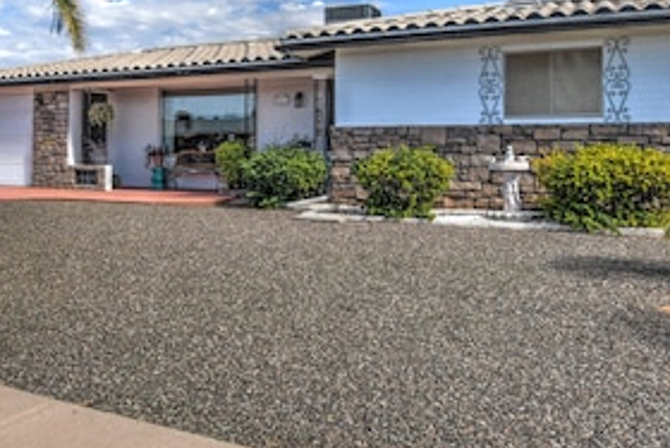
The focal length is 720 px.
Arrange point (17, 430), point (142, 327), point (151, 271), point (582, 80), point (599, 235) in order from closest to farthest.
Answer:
1. point (17, 430)
2. point (142, 327)
3. point (151, 271)
4. point (599, 235)
5. point (582, 80)

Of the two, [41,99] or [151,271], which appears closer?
[151,271]

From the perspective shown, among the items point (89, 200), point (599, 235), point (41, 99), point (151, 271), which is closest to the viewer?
point (151, 271)

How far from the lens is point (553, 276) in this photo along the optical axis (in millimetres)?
7973

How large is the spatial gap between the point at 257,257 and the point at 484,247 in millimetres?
2952

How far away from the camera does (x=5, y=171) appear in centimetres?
1950

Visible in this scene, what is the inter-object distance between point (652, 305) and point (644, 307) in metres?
0.13

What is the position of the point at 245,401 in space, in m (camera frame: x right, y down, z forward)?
(-0.56, 1.04, 4.39)

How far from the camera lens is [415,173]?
494 inches

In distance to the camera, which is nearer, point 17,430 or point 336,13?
point 17,430

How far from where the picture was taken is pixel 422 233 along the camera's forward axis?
36.3 feet

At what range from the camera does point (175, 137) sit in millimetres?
18976

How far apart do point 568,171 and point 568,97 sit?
7.04 ft

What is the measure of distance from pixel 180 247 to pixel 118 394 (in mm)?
5188

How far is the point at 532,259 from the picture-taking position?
8933 millimetres

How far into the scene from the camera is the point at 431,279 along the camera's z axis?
7.77 metres

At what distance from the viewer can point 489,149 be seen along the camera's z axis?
1342cm

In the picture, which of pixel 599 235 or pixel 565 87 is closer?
pixel 599 235

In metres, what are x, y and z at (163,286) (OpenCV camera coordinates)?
(-1.77, 0.63, 7.27)

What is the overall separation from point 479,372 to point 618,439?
3.46 ft

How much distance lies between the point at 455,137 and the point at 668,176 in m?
3.50

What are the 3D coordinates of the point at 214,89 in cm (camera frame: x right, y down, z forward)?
(-319, -351, 1826)

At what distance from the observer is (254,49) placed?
1863cm
